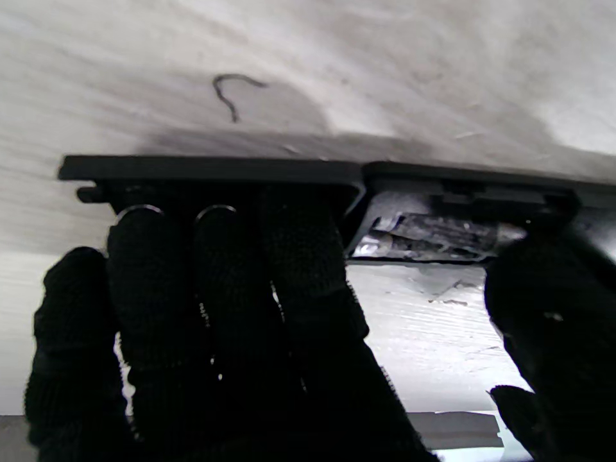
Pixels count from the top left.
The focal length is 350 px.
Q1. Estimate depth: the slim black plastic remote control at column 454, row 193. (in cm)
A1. ~8.1 centimetres.

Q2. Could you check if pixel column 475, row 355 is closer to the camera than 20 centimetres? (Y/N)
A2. N.

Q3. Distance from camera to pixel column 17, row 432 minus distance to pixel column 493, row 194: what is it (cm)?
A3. ~22.6 centimetres.

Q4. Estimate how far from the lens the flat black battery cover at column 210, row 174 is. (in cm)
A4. ~6.1 centimetres.

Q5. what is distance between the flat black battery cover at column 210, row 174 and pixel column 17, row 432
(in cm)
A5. ~40.9 centimetres.

